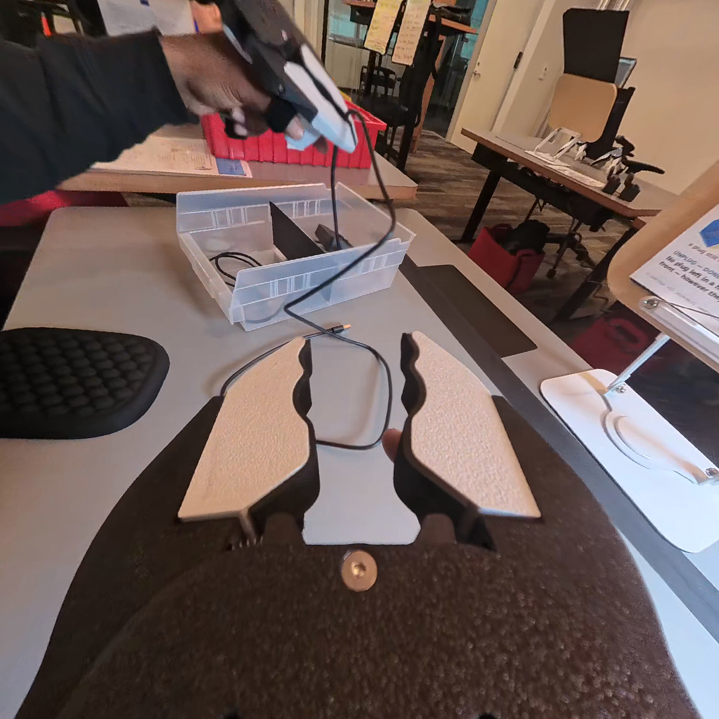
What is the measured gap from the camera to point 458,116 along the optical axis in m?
4.925

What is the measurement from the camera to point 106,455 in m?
0.275

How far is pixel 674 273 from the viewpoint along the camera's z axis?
0.311 metres

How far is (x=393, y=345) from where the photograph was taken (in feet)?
1.447

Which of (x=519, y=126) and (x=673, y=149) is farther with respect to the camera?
(x=519, y=126)

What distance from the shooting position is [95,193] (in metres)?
0.573

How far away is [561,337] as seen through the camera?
178.6cm

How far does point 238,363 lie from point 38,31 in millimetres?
4472

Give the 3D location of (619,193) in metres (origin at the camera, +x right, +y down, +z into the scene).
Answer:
(1.179, -0.752, 1.369)

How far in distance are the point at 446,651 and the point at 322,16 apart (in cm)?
673.7

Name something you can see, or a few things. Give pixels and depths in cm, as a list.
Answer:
- pale door (494, 64): 420.6 cm
- dark strip (517, 393): 41.9 cm

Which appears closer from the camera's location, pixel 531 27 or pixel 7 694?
pixel 7 694

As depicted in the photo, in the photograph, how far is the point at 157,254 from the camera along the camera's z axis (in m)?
0.490

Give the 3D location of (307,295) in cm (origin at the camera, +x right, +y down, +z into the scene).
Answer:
(-6.9, -8.6, 40.4)

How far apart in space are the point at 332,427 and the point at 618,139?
226.3 centimetres

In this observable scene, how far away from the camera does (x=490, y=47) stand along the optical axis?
13.873 ft

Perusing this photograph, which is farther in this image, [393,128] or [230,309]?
[393,128]

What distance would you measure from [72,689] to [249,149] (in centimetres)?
84.5
